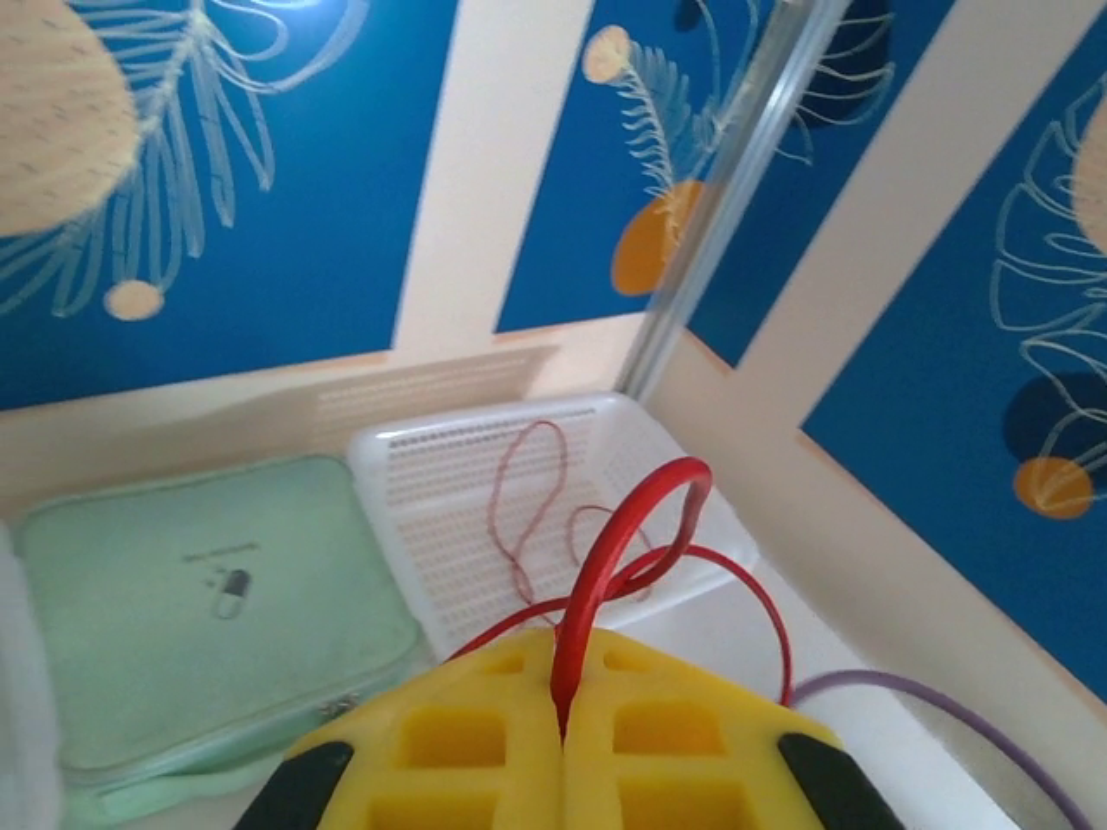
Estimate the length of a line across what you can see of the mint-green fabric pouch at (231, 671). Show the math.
Actual size: about 23.7 cm
Edges: (194, 476), (252, 780)
Apparent size = sqrt((252 - 194)^2 + (780 - 476)^2) = 309 px
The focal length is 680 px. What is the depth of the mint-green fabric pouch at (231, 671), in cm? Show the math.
Depth = focal length * actual size / apparent size = 680 * 23.7 / 309 = 52.2 cm
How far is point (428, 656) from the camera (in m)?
0.506
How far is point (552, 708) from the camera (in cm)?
7.0
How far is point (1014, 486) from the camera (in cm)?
65.4
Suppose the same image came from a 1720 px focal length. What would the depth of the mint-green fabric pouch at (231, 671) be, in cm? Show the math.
Depth = focal length * actual size / apparent size = 1720 * 23.7 / 309 = 131.9 cm
